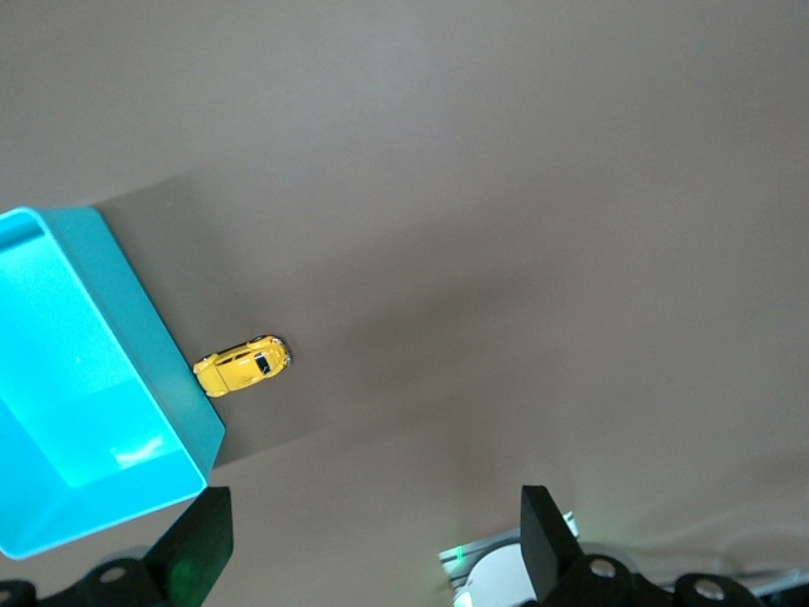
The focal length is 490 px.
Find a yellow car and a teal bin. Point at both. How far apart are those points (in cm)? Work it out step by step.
Yellow car: pixel (237, 367), depth ~ 55.0 cm
Teal bin: pixel (110, 429), depth ~ 59.6 cm
Difference across the image ~ 19.1 cm
Depth difference = 59.6 - 55.0 = 4.6 cm
Straight-line distance = sqrt(difference across the image**2 + depth difference**2) = sqrt(19.1**2 + 4.6**2) = 19.6 cm
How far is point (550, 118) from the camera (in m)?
0.507
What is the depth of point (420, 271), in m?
0.554
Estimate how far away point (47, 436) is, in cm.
59.4
